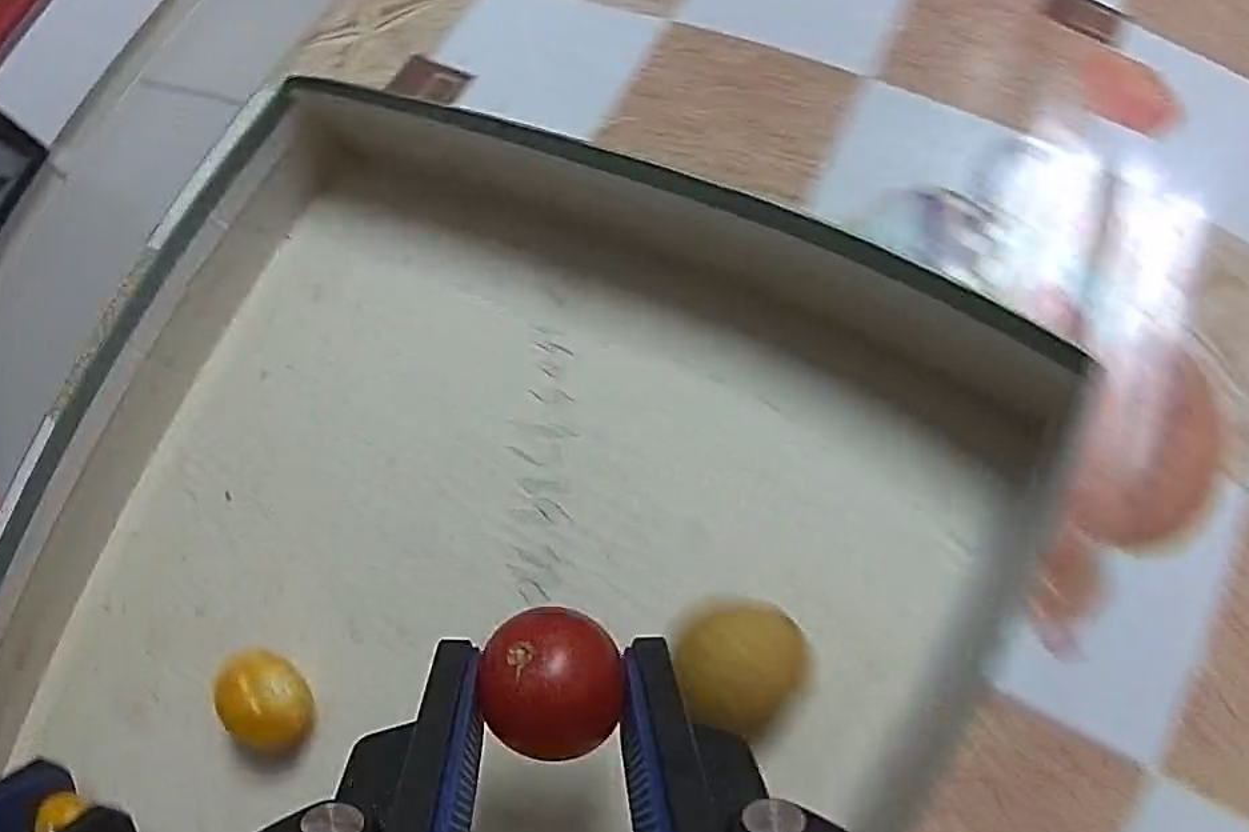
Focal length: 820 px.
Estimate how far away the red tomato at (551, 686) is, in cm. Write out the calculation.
True size ≈ 2.2 cm
Endpoints: (551, 607), (551, 759)
Size in pixels = 759 - 607 = 152 px
Depth = focal length · true size / size in pixels = 820 · 2.2 / 152 = 11.9 cm
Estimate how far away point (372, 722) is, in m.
0.175
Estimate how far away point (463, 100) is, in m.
0.227
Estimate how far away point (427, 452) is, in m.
0.191
